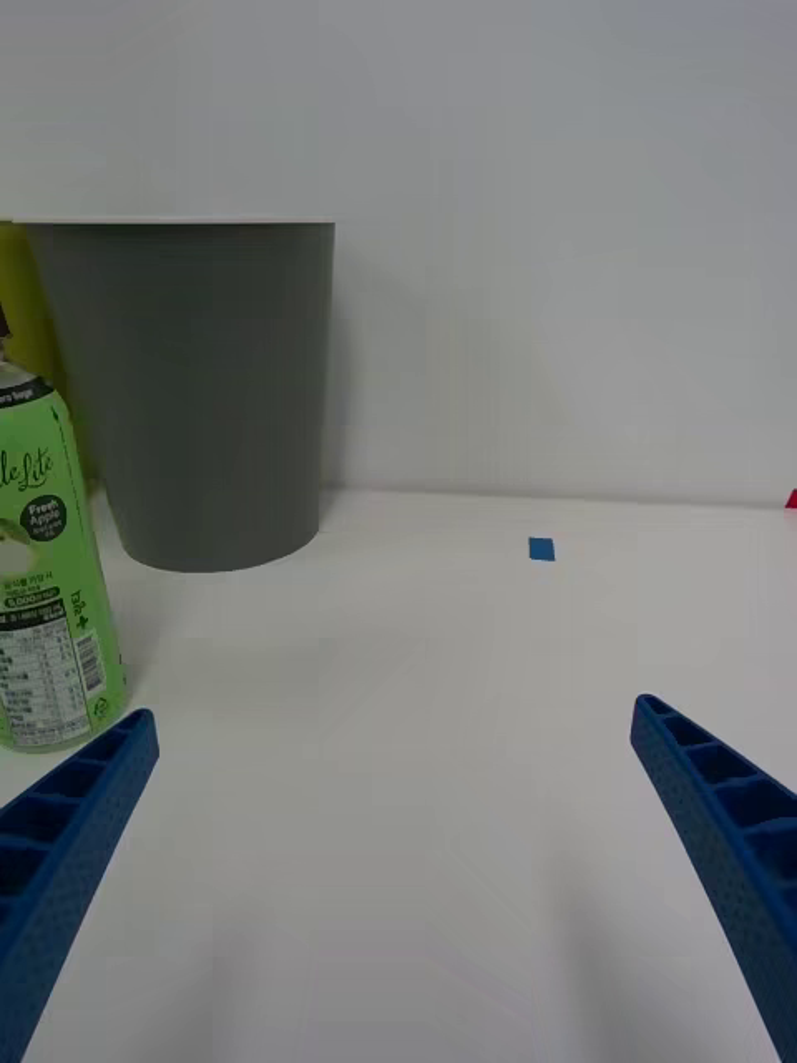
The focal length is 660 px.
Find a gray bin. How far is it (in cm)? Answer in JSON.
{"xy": [191, 392], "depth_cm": 40.0}
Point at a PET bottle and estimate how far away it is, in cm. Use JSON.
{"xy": [47, 582], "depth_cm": 27.1}
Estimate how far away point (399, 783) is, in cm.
29.2
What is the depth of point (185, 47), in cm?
46.6
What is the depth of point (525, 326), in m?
0.533
